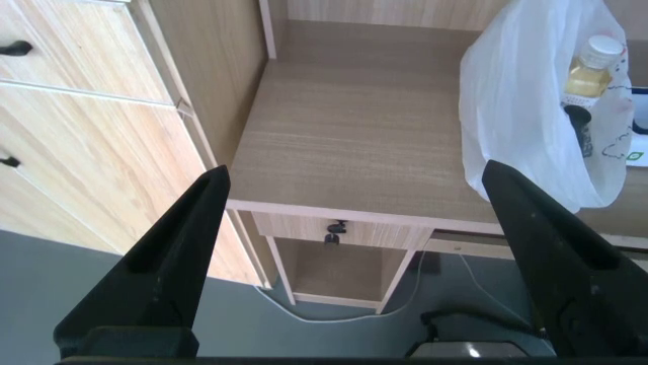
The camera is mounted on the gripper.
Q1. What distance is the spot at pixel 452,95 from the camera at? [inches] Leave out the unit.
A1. 22.8

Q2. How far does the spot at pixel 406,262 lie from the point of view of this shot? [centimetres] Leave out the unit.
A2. 66.2

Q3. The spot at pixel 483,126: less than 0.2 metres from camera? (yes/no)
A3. no

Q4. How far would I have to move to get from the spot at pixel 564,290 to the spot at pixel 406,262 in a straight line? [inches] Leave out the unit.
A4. 23.6

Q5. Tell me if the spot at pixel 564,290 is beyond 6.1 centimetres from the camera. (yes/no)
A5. yes

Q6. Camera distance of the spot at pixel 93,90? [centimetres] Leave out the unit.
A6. 41.6

